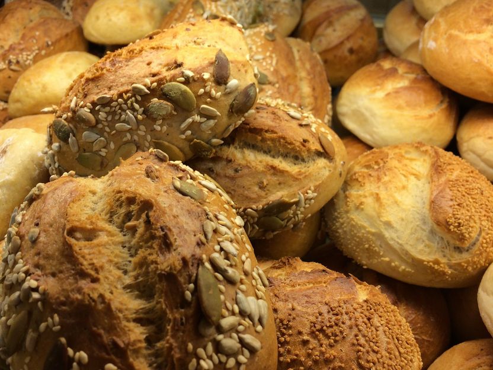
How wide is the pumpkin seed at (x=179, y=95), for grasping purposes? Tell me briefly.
Looks like 0.3 inches.
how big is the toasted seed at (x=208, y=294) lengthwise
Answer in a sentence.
I'd put the toasted seed at (x=208, y=294) at 0.7 inches.
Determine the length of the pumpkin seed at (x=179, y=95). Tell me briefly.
Probably 0.5 inches.
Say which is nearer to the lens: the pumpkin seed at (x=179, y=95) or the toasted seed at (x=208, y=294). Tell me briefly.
Should be the toasted seed.
